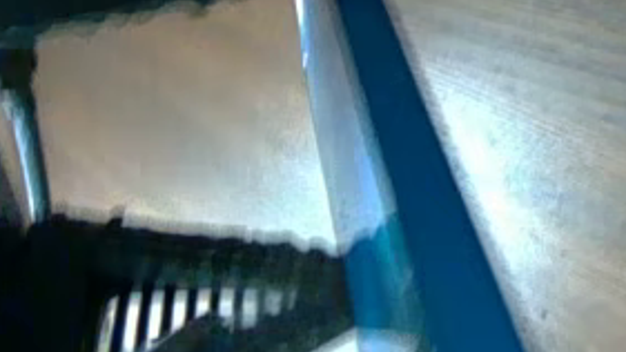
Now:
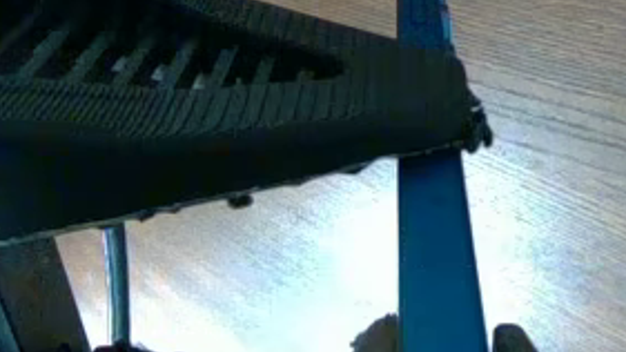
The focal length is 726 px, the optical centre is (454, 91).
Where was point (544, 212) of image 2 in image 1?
[516, 139]
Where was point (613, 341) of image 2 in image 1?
[583, 266]
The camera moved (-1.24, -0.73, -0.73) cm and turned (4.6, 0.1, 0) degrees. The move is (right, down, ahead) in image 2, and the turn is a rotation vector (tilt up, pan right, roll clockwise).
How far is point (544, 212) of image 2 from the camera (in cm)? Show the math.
Match in image 1: (516, 139)
Lens distortion: small
Without the rotation = (516, 139) rotated by (-4.6, -0.1, 0) degrees = (515, 198)
Disparity in x = 515 − 544 = -29 px
Pixels from centre = 515 − 454 = 61 px
Depth = (focal length × move right − pixels from centre × move ahead) / disparity = (726 × (-1.24) − 61 × (-0.73)) / (-29) = (-900.24 − (-44.53)) / (-29) = -855.71 / (-29) = 29.5 cm
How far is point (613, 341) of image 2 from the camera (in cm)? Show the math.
Match in image 1: (583, 266)
Lens distortion: small
Without the rotation = (583, 266) rotated by (-4.6, -0.1, 0) degrees = (585, 329)
Disparity in x = 585 − 613 = -28 px
Pixels from centre = 585 − 454 = 131 px
Depth = (focal length × move right − pixels from centre × move ahead) / disparity = (726 × (-1.24) − 131 × (-0.73)) / (-28) = (-900.24 − (-95.63)) / (-28) = -804.61 / (-28) = 28.7 cm
